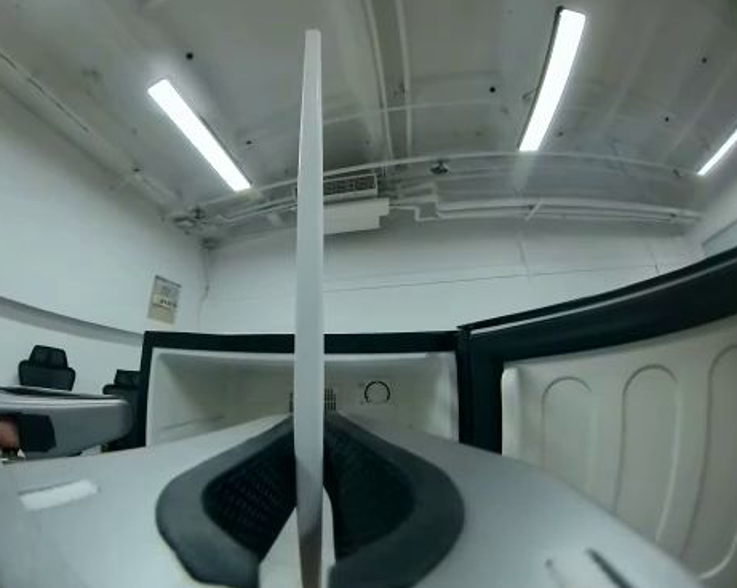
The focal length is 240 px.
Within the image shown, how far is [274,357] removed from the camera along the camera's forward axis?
25.1cm

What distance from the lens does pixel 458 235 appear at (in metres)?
2.945

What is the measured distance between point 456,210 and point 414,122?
3.385 feet

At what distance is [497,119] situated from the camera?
7.316ft

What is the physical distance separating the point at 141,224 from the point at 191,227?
0.718 meters

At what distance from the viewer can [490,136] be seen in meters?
2.458

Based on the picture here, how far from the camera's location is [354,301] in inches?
111.83

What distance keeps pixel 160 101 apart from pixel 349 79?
1.502 meters

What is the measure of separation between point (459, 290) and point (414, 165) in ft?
4.879

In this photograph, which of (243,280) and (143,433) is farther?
(243,280)

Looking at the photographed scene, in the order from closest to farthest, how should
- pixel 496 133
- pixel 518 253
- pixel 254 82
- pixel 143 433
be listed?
1. pixel 143 433
2. pixel 254 82
3. pixel 496 133
4. pixel 518 253

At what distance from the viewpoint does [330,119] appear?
6.734ft

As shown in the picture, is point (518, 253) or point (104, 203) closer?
point (104, 203)

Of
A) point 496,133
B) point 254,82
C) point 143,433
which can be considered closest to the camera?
point 143,433

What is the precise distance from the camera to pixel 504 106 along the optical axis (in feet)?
6.810

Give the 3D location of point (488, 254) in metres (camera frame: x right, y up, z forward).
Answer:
(1.452, 0.468, 2.846)

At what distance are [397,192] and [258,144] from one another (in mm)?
1598

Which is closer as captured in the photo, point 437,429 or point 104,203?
point 437,429

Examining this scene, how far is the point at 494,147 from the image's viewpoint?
8.568 ft

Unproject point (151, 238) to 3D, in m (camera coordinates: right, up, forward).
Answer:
(-2.648, 0.720, 2.217)

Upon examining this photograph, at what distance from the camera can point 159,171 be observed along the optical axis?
195.2 centimetres

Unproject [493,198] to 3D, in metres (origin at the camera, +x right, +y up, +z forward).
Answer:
(1.403, 1.039, 2.529)

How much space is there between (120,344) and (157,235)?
4.748ft
